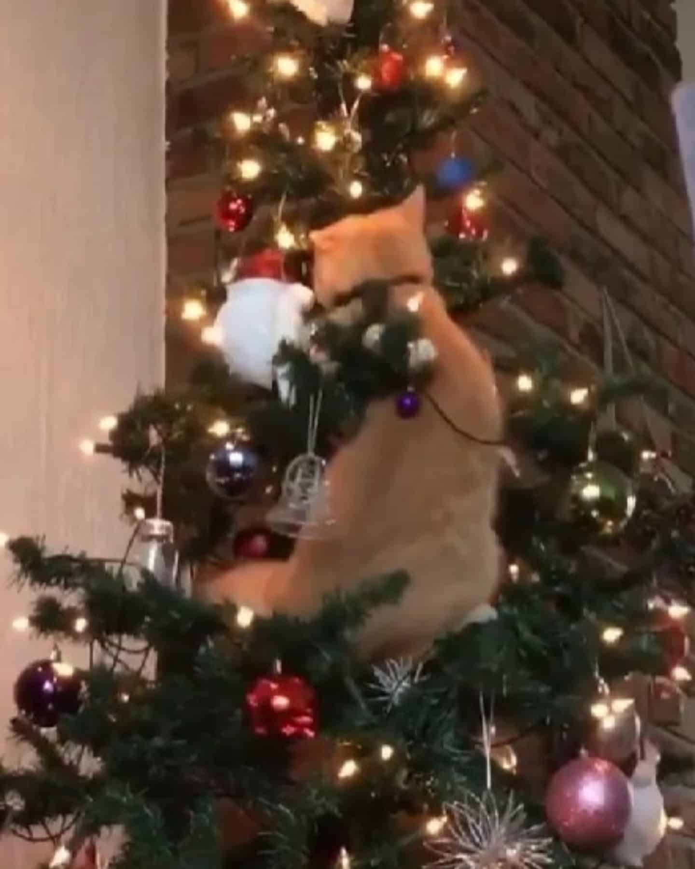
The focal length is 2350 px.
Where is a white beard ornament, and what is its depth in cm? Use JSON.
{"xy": [260, 326], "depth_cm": 206.9}
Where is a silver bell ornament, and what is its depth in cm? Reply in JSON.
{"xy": [304, 491], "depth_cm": 198.4}
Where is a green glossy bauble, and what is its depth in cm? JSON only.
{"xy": [599, 498], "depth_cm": 203.3}
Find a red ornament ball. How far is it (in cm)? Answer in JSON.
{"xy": [589, 804], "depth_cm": 191.3}
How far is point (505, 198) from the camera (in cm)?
260.8
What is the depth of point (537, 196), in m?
2.709
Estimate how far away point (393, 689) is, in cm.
194.2
